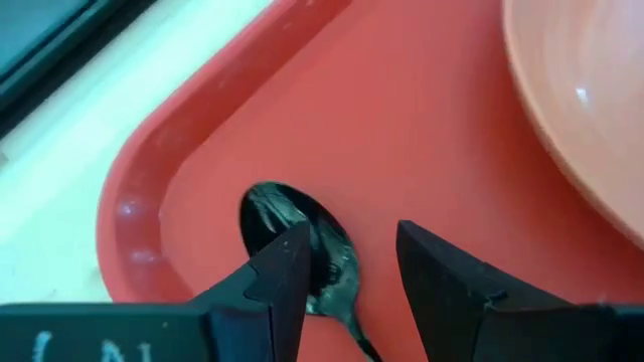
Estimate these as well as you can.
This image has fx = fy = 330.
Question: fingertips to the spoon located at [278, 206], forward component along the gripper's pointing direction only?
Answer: For the fingertips to be even with the spoon located at [278, 206], the arm must advance 3.6 centimetres.

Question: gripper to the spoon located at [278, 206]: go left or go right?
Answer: In the photo, the spoon located at [278, 206] is found to the left of the gripper.

